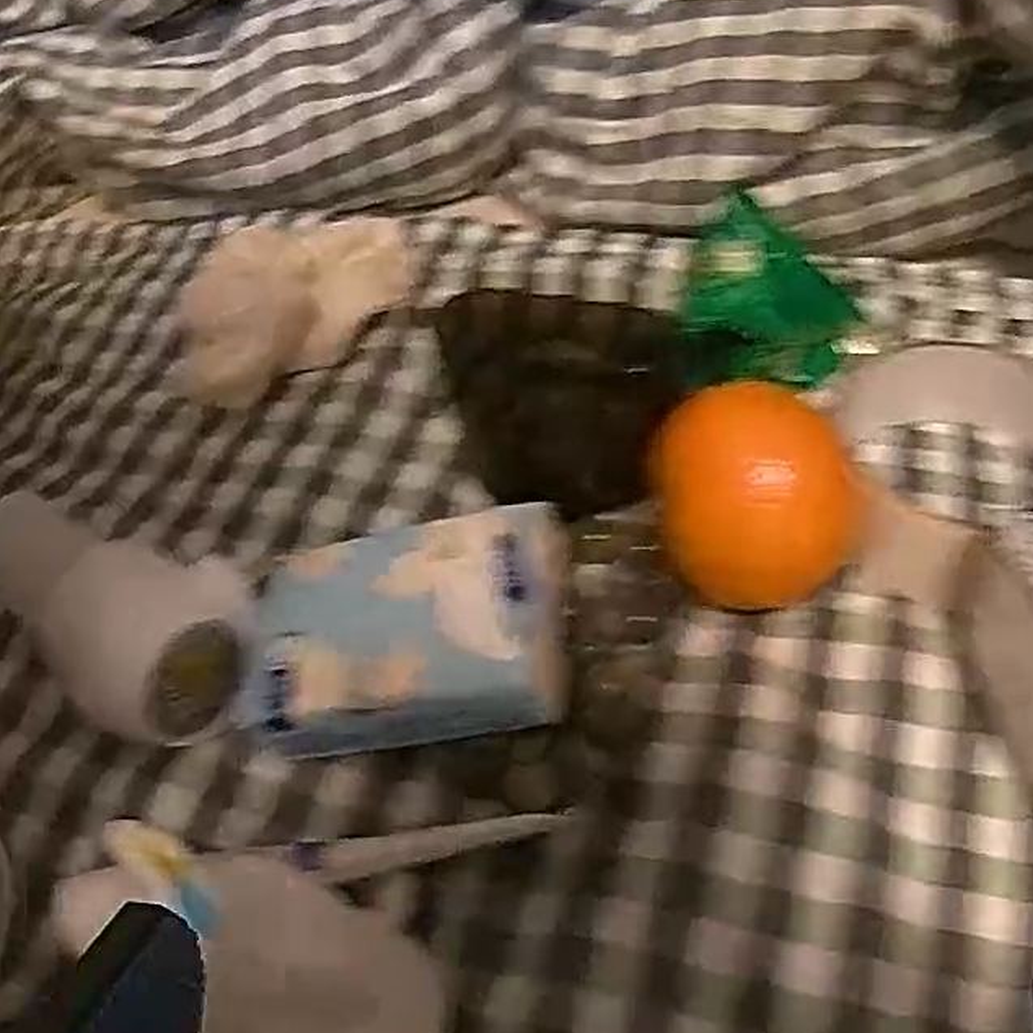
In a vertically flipped version of this photo, is the green packet @ (x=755, y=315) on the left or right?
Right
If someone accidentally deleted half the image and the orange @ (x=755, y=484) vanished, which half went, left or right?
Right
Which side should I shove the orange @ (x=755, y=484) from, left or right, so it slides out of the frame across the more distant side edge?
Right
